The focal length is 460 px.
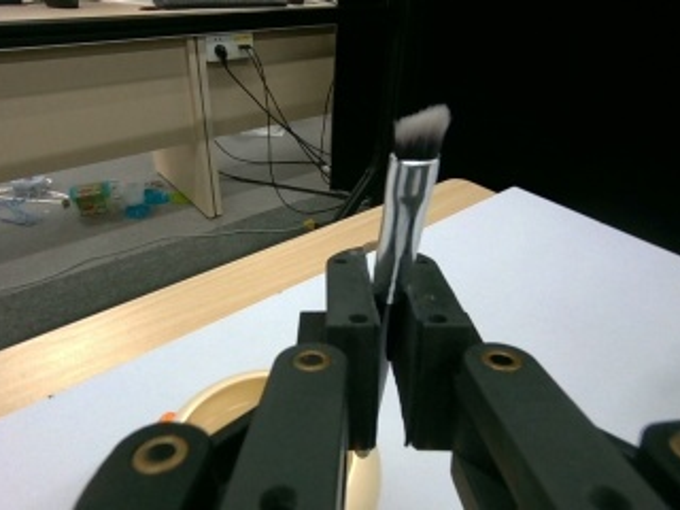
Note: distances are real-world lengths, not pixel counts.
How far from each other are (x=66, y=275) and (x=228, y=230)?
1.812 ft

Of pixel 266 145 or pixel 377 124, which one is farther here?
pixel 266 145

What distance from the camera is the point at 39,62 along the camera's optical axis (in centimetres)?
118.3

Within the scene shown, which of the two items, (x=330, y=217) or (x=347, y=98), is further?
(x=330, y=217)

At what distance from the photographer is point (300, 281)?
484 millimetres

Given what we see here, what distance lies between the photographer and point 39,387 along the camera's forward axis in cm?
36.0

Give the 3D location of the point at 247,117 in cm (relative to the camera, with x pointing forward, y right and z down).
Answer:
(165.5, -33.2, -49.2)

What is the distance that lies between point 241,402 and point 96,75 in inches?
53.77

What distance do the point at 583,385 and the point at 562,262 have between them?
0.17 metres

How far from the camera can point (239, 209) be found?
1858mm

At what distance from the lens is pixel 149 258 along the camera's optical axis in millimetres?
1586

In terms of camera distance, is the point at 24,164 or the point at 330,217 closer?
the point at 24,164

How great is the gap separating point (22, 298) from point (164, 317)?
1.25m

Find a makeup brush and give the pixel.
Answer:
(411,196)

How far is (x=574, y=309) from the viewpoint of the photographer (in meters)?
0.44

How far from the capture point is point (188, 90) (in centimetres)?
148.3

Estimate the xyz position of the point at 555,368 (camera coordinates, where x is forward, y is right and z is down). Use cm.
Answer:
(37.4, 17.5, 9.3)

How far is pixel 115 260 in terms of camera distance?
1.57m
